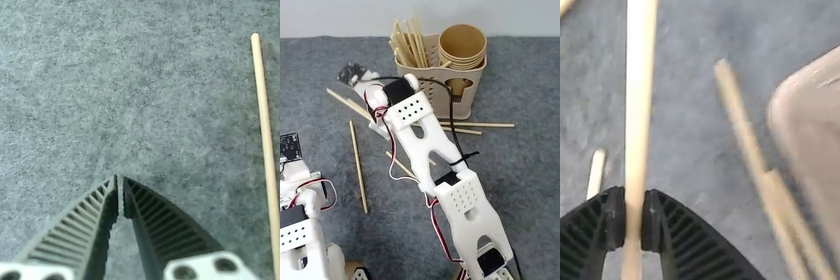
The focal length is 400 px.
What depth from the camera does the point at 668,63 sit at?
188 mm

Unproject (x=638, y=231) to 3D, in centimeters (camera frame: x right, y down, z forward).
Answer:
(-2.0, 3.1, 13.2)

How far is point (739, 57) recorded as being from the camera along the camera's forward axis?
0.637ft

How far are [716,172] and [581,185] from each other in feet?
0.23

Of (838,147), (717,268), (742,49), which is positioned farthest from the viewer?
(742,49)

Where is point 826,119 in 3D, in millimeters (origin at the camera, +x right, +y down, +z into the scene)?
(49, -8, 162)

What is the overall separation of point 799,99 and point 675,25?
0.07 metres

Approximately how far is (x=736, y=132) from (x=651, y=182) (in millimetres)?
50

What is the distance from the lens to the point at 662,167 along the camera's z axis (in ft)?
0.66

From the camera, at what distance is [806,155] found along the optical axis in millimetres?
204

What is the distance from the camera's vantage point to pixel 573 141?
188mm

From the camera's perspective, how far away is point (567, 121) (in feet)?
0.61

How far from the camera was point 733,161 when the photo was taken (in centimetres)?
20.7

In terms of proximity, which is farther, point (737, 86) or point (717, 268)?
point (737, 86)

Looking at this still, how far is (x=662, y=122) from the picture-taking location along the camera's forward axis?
0.19 meters

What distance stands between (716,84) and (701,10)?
0.04 meters

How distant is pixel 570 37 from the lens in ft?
0.58

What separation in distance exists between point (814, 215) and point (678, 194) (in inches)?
3.04

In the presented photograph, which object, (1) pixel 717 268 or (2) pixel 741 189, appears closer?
(1) pixel 717 268

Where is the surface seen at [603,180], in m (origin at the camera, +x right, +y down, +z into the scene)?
(-0.048, 0.020, 0.195)

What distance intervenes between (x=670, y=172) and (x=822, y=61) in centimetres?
9.3

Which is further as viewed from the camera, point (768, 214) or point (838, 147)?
point (768, 214)

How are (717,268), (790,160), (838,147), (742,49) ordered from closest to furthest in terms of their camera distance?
(717,268)
(838,147)
(742,49)
(790,160)
